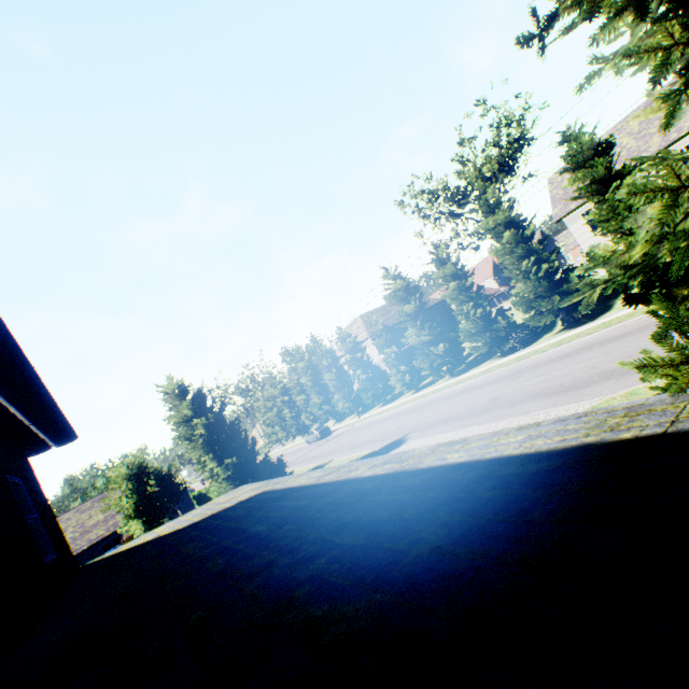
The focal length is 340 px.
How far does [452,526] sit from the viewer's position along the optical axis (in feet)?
6.76

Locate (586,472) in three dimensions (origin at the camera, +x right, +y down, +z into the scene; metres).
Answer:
(1.48, 0.78, 2.10)

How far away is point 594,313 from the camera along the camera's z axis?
2261 centimetres

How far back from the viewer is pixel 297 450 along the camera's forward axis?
4622 cm

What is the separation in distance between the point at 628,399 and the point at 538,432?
8629mm

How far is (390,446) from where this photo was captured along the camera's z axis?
2030cm

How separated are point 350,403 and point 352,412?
2871 mm

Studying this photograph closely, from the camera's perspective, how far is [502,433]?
14.1 feet

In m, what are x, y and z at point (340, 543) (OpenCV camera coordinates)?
(-0.03, 1.47, 2.55)

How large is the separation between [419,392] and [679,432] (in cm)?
3245

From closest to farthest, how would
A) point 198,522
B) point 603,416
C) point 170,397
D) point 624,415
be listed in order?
1. point 624,415
2. point 603,416
3. point 198,522
4. point 170,397

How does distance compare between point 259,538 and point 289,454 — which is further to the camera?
point 289,454

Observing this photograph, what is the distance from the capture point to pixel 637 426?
256 cm

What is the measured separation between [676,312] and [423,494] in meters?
2.38

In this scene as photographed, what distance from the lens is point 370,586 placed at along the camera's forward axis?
68.1 inches

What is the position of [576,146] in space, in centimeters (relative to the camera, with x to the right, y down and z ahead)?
(1291, -1099, 1917)

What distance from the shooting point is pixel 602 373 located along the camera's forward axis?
42.4 ft

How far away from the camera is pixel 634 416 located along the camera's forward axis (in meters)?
2.86

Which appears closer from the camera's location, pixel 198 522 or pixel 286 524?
pixel 286 524

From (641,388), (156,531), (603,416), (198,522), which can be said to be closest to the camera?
(603,416)

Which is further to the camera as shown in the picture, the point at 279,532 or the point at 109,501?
the point at 109,501

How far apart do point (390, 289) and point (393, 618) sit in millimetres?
32491

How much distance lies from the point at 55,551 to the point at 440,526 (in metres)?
7.93
